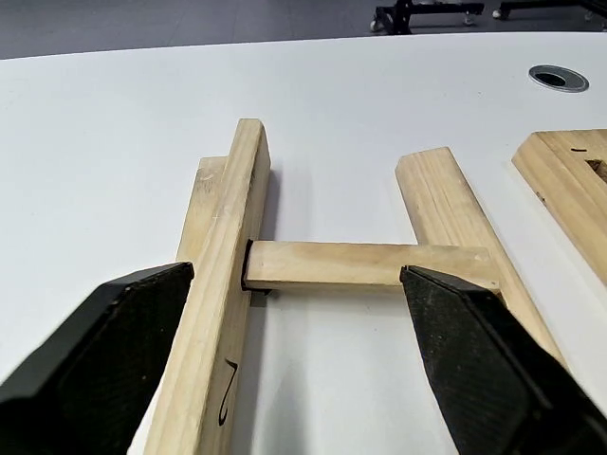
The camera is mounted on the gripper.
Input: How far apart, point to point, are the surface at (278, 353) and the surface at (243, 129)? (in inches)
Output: 6.0 inches
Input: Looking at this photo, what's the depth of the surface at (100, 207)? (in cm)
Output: 21.4 centimetres
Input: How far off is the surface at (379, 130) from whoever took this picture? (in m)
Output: 0.260 metres
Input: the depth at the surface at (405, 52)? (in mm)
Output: 345 millimetres
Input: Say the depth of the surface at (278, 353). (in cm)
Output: 15.0 centimetres
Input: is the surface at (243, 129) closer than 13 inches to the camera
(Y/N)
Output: Y
